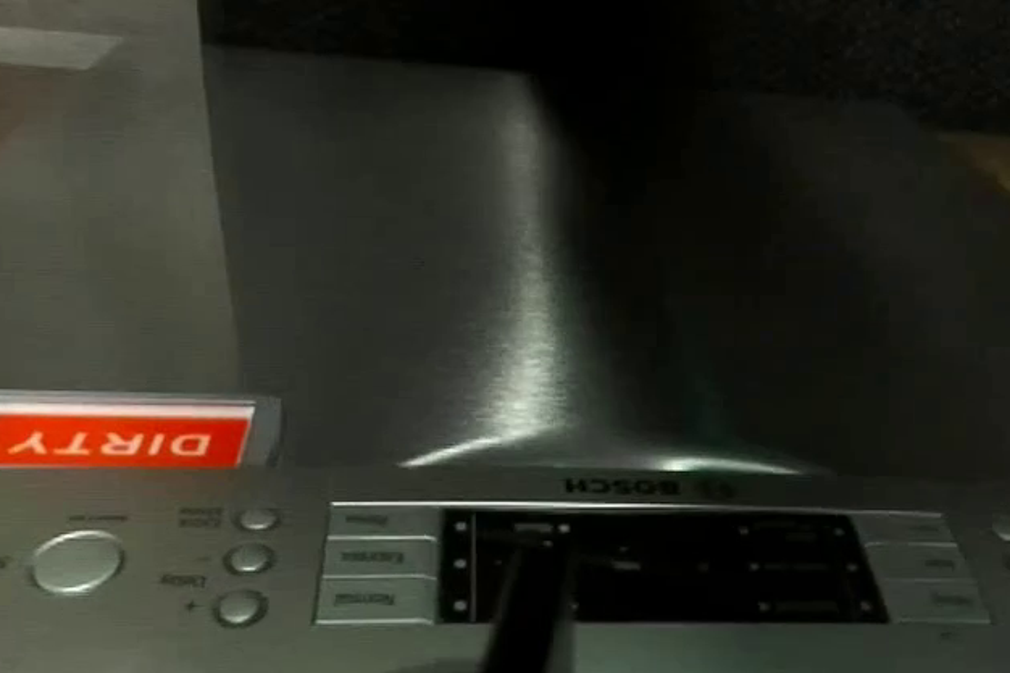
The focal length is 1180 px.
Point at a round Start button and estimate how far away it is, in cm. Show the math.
Pixel: (78, 560)
Opposite edges: (31, 562), (121, 562)
Size in pixels = 121 - 31 = 90 px
Actual size: about 2.2 cm
Depth = focal length * actual size / size in pixels = 1180 * 2.2 / 90 = 28.8 cm
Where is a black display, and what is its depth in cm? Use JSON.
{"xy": [689, 568], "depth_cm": 32.1}
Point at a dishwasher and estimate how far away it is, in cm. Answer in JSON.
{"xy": [383, 254], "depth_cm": 52.3}
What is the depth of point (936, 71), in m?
1.003
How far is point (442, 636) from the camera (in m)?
0.290
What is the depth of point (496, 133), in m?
0.738
